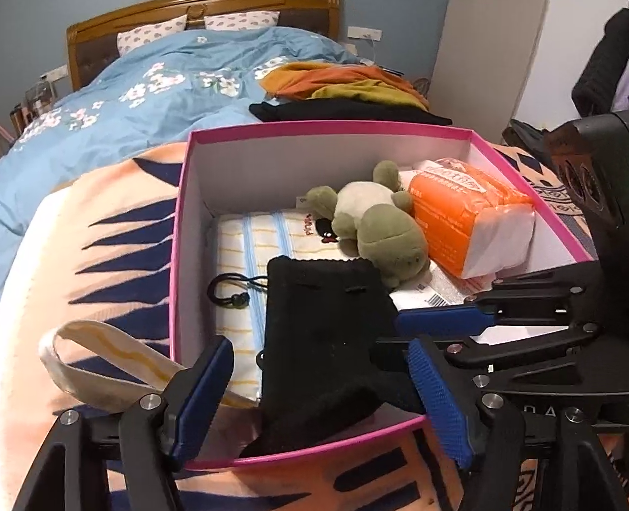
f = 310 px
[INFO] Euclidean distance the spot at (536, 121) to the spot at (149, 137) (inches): 70.7
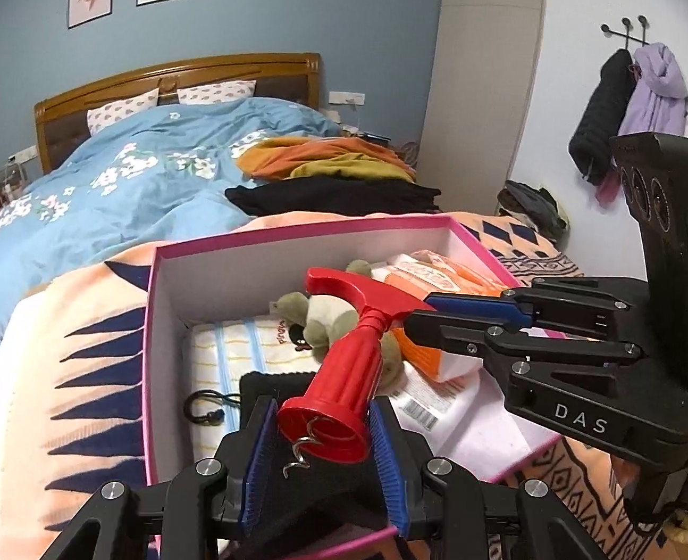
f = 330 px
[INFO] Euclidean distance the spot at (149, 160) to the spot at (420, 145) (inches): 78.1
